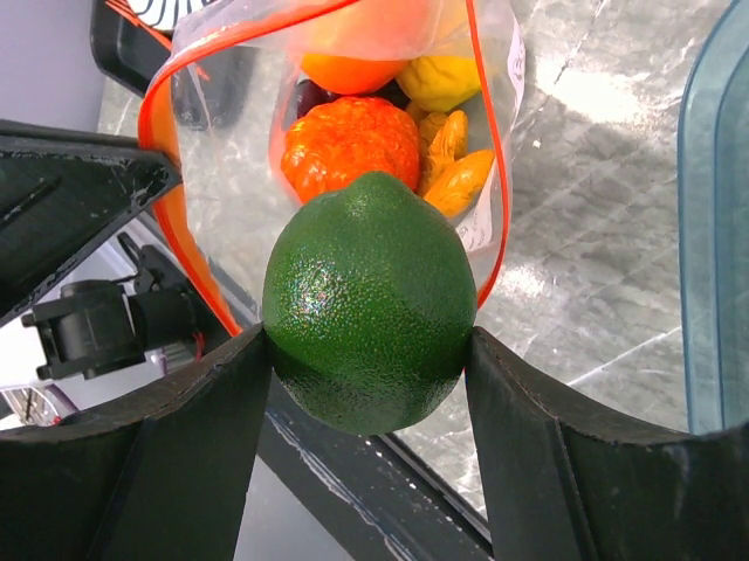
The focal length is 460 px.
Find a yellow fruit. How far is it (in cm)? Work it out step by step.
Position in the image: (438, 82)
Endpoints: (438, 56), (438, 111)
Size in the image = 111 − 56 = 55 px
True size ≈ 3.2 cm
Distance from the camera = focal length × true size ÷ size in the image = 460 × 3.2 ÷ 55 = 26.8 cm
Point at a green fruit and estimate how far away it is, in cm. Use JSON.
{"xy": [370, 289], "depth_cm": 11.5}
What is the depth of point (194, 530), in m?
0.089
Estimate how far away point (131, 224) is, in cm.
56.6
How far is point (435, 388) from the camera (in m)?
0.130
